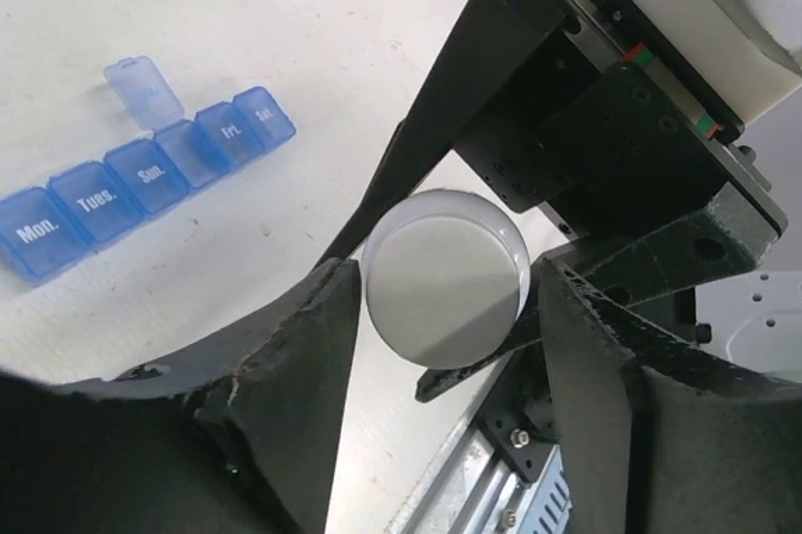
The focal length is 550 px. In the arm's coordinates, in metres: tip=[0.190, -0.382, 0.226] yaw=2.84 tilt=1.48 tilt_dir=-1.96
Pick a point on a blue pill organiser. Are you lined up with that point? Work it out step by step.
Blue pill organiser: at (91, 204)
Going straight down, the gripper lands at: (448, 270)
Gap right in the picture ≈ -0.074 m
Gap up in the picture ≈ 0.074 m
Picture right, in the arm's axes = (cos(yaw), sin(yaw)) = (cos(2.84), sin(2.84)) = (-0.955, 0.297)
Picture up, in the arm's axes = (-sin(yaw), cos(yaw)) = (-0.297, -0.955)
Move = gap right * picture right + gap up * picture up = -0.074 * (-0.955, 0.297) + 0.074 * (-0.297, -0.955) = (0.049, -0.093) m
New position = tip + move = (0.190, -0.382) + (0.049, -0.093) = (0.239, -0.475) m
Length of the move = sqrt(0.049^2 + (-0.093)^2) = 0.105 m
Lined up (within 0.02 m)? 0.105 >= 0.02, so no
